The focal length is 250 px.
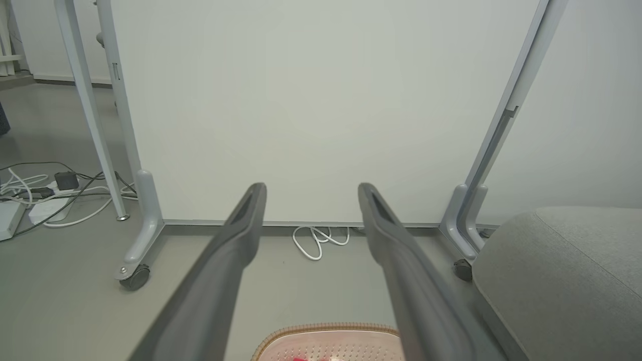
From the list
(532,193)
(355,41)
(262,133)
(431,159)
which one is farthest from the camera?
(532,193)

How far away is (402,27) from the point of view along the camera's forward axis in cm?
56.3

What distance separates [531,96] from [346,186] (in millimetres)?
588

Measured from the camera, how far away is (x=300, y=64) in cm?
57.8

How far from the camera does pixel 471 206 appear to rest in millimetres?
836

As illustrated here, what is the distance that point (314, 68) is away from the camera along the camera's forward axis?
1.918 feet

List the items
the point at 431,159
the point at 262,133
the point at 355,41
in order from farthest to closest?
1. the point at 431,159
2. the point at 262,133
3. the point at 355,41

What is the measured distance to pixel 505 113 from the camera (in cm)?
70.0

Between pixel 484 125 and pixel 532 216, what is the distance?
303 mm

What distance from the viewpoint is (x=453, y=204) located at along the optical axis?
2.723ft

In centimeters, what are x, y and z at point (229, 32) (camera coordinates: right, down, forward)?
(-20.0, -31.0, 53.2)

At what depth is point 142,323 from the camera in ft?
1.759

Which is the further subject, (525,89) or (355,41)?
(525,89)

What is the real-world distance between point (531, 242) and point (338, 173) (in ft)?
1.541

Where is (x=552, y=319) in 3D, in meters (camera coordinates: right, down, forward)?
(0.410, 0.261, 0.405)

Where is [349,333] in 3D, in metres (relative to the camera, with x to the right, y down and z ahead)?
(0.052, 0.293, 0.437)

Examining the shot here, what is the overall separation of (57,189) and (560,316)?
1.507 meters

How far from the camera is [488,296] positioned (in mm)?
549

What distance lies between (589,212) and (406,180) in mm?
413

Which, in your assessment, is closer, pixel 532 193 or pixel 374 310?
pixel 374 310

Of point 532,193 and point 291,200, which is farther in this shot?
point 532,193

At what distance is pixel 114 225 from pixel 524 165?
4.529 feet

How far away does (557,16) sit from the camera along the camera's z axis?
1.899 ft
